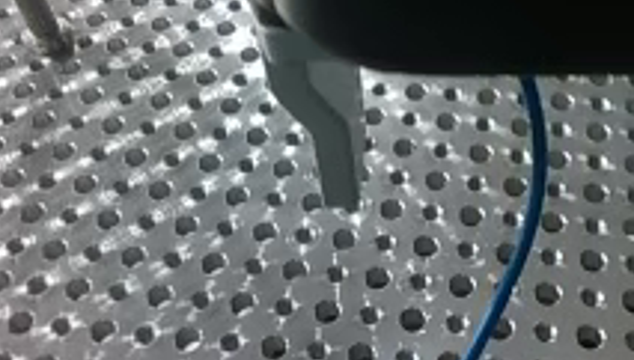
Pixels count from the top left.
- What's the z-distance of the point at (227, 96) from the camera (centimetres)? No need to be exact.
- 36 cm
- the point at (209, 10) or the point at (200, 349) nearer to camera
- the point at (200, 349)
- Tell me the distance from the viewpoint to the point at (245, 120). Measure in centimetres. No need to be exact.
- 35 cm
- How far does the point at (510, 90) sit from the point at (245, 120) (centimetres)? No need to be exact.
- 10 cm
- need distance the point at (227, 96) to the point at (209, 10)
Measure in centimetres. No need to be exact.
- 5 cm
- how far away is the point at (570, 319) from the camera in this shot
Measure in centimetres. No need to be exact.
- 28 cm
